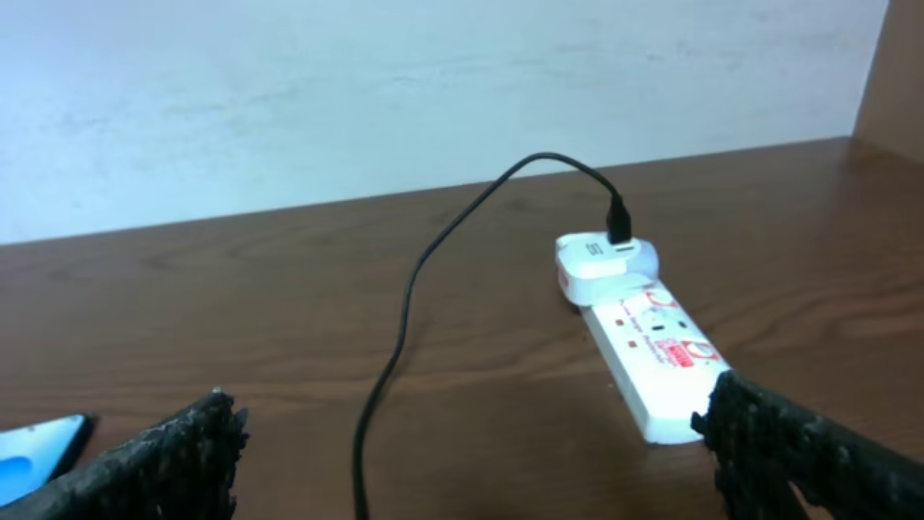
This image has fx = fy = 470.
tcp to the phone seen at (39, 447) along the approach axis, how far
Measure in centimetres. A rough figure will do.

Approximately 15 centimeters.

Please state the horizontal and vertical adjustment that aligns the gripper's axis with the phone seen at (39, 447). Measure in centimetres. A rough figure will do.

That's 28 centimeters to the left and 17 centimeters down.

